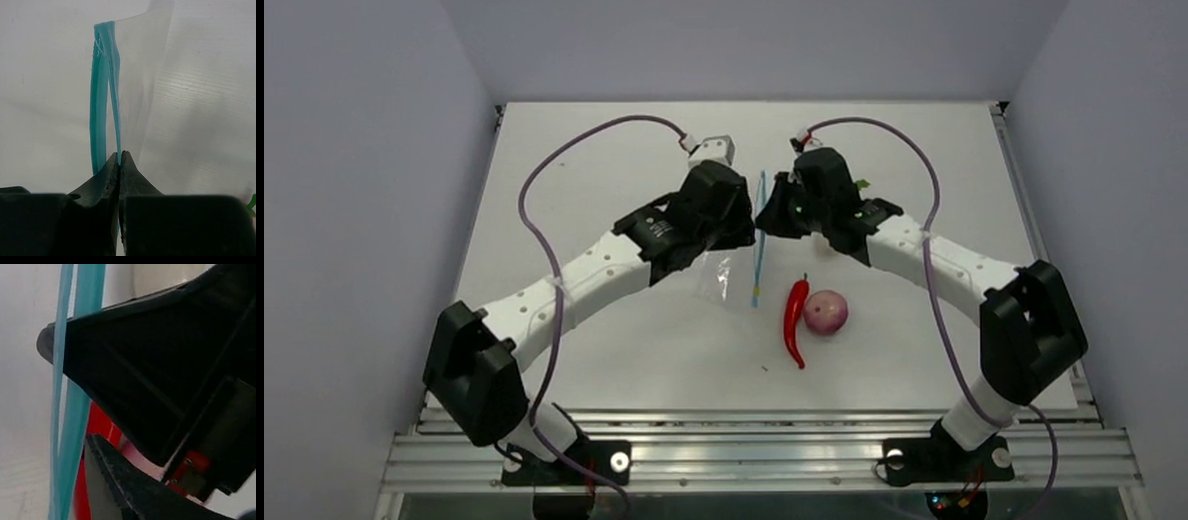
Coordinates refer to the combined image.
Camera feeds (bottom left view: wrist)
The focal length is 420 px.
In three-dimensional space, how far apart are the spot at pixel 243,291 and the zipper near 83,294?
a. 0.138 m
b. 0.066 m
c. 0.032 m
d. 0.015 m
b
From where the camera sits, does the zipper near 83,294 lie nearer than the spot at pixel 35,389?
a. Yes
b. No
a
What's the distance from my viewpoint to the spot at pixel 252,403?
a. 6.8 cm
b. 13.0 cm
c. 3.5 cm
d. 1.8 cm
b
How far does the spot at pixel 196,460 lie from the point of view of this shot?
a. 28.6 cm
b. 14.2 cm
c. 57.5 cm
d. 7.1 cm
b
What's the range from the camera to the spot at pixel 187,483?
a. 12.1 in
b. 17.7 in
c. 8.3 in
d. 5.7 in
d
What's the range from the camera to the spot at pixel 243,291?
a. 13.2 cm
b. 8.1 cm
a
